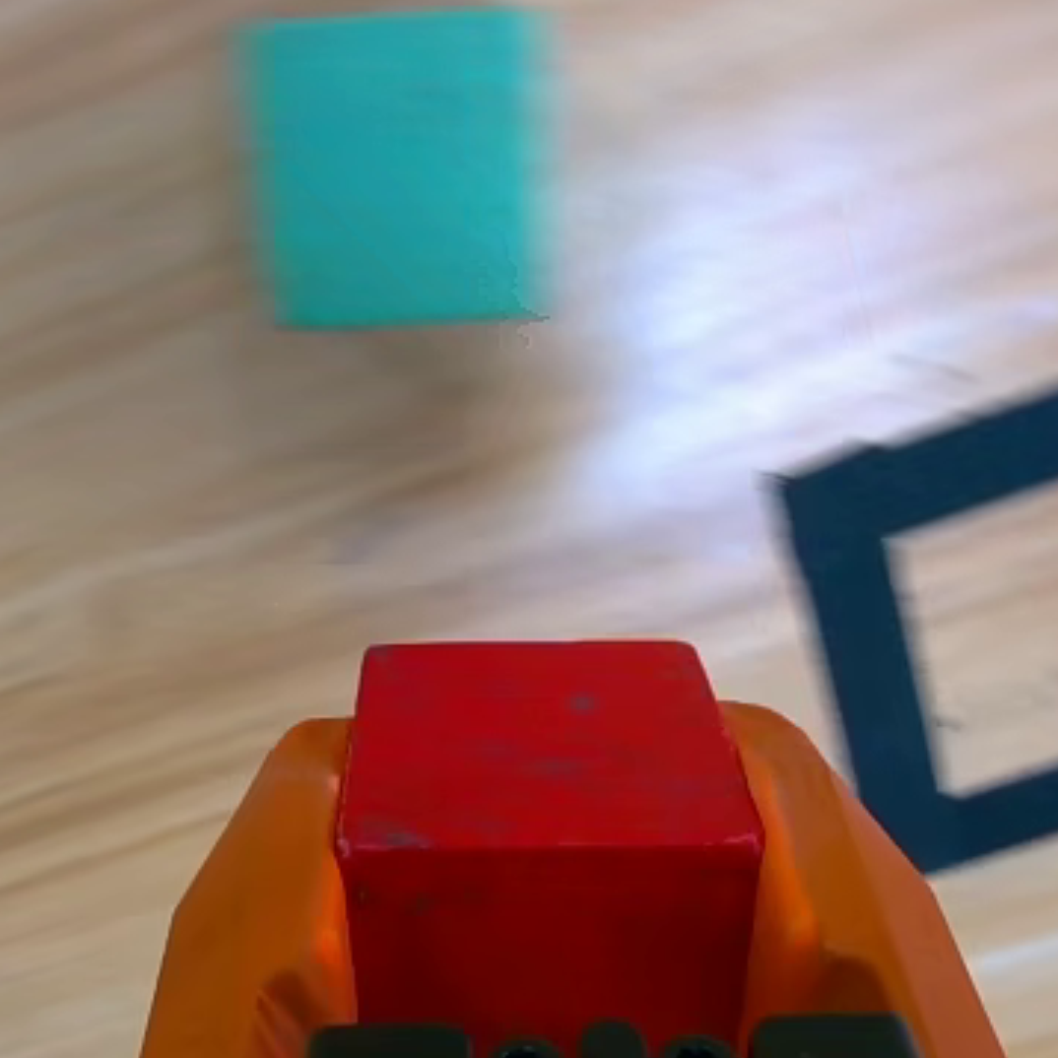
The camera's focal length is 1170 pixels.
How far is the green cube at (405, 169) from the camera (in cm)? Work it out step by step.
Actual size ≈ 4.1 cm
Endpoints: (248, 177), (546, 162)
Apparent size = √((546 − 248)² + (177 − 162)²) = 298 px
Distance = focal length × actual size / apparent size = 1170 × 4.1 / 298 = 16.1 cm
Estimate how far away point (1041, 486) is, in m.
0.222
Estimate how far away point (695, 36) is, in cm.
18.8
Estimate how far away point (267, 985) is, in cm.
9.7
